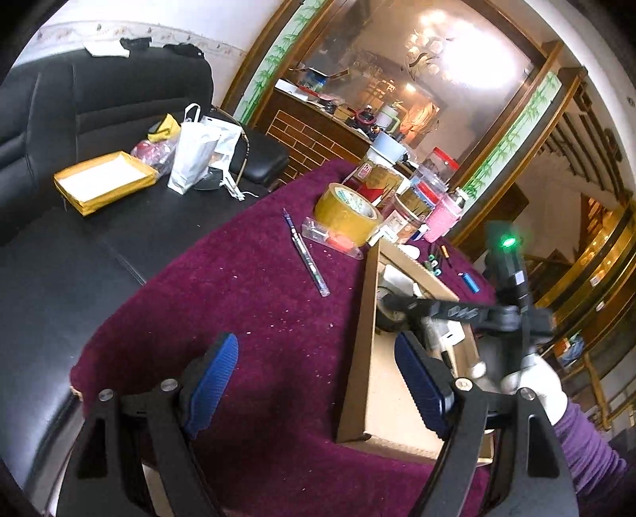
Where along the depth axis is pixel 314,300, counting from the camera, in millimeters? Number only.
246
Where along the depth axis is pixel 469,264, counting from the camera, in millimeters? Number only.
824
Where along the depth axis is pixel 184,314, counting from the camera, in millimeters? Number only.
157
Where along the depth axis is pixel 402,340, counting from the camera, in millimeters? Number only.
106
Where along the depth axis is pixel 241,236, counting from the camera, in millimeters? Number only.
248
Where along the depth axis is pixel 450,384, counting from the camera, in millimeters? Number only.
72
